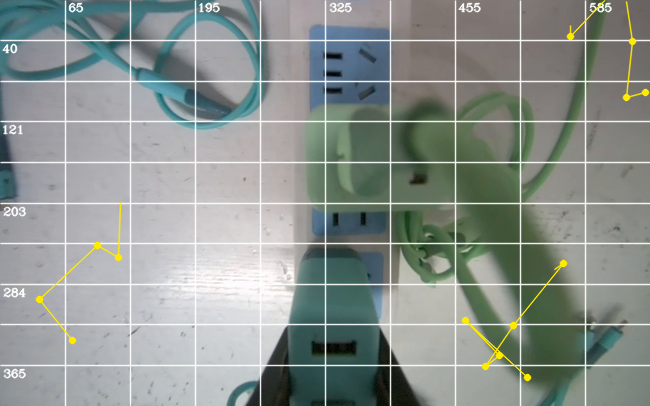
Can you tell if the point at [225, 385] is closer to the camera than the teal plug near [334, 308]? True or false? False.
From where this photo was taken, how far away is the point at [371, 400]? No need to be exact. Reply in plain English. The distance from the camera to the point at [371, 400] comes out to 72 mm.
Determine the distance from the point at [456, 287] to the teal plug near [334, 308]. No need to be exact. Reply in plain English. The distance from the point at [456, 287] to the teal plug near [334, 308] is 122 mm.
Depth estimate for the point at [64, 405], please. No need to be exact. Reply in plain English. The point at [64, 405] appears at a camera distance of 180 mm.
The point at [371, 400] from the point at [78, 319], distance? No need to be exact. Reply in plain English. Going straight from the point at [371, 400] to the point at [78, 319] covers 199 mm.
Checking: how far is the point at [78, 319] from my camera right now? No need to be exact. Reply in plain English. Seen from the camera, the point at [78, 319] lies at a depth of 165 mm.
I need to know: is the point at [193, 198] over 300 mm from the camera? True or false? False.
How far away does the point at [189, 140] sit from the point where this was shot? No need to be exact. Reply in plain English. The image puts the point at [189, 140] at a depth of 140 mm.
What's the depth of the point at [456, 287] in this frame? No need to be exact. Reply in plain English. Along the camera's viewing axis, the point at [456, 287] is 157 mm out.
